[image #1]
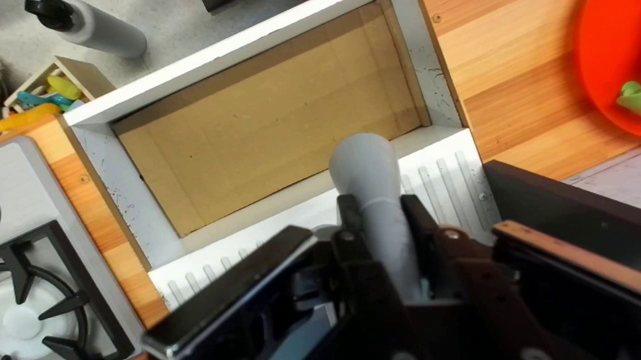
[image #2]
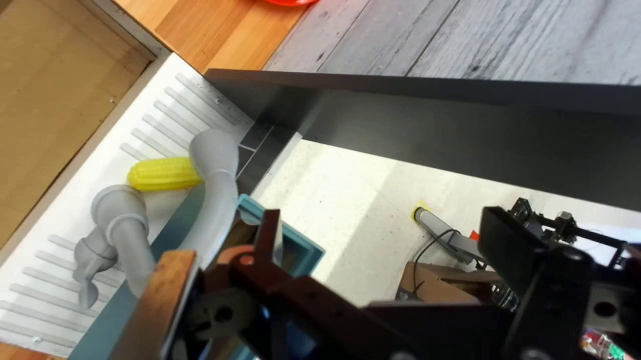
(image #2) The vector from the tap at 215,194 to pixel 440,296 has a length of 133 cm.
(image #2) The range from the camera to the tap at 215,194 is 23 cm.
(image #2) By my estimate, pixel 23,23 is 37 cm from the camera.
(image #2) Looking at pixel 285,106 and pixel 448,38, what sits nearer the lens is pixel 448,38.
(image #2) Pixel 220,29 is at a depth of 40 cm.
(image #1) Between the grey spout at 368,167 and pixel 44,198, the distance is 29 cm.
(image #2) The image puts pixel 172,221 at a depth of 34 cm.
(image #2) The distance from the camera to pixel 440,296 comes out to 138 cm.
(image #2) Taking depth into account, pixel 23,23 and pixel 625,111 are 49 cm apart.
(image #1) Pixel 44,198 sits 31 cm from the camera.
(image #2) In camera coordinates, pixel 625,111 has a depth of 12 cm.
